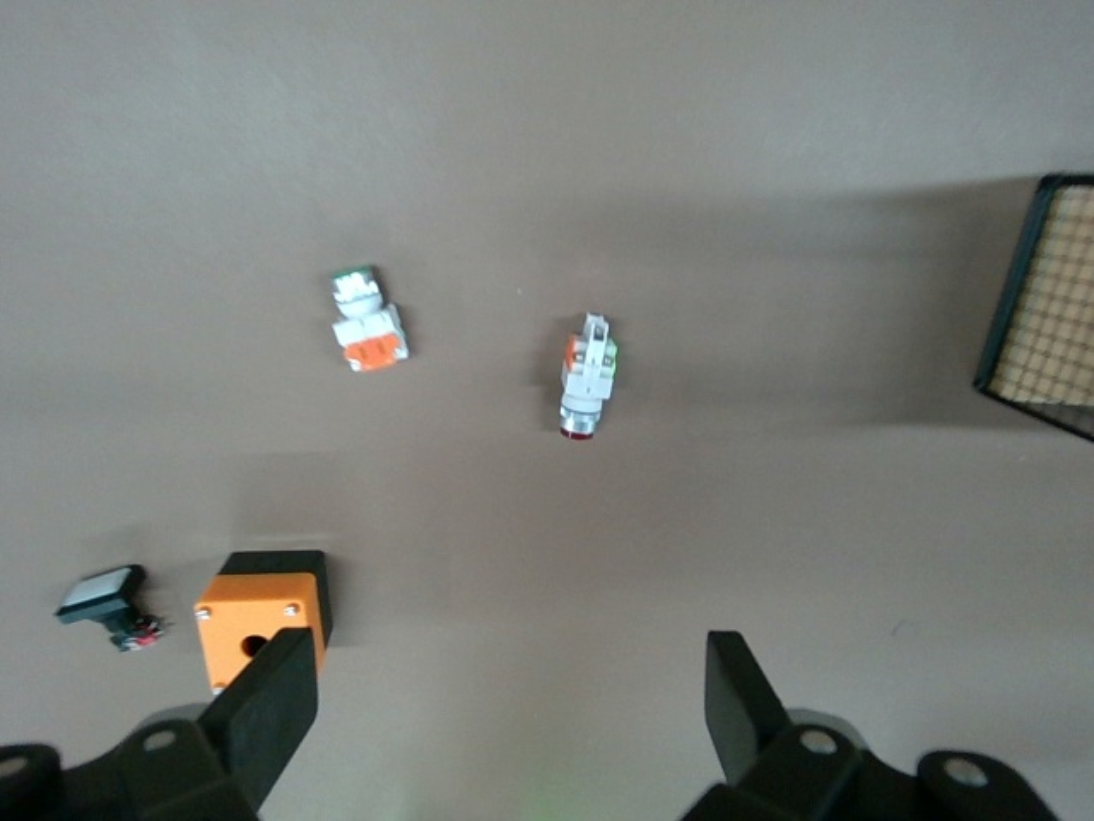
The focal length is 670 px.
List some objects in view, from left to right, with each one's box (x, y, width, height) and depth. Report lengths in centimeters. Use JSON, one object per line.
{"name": "orange and black block", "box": [195, 551, 137, 142], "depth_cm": 45.0}
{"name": "white and orange toy", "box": [332, 267, 77, 104], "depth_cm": 42.2}
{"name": "white and orange toy", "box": [561, 313, 56, 127], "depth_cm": 43.3}
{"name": "black wire mesh basket", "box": [974, 174, 120, 267], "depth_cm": 45.7}

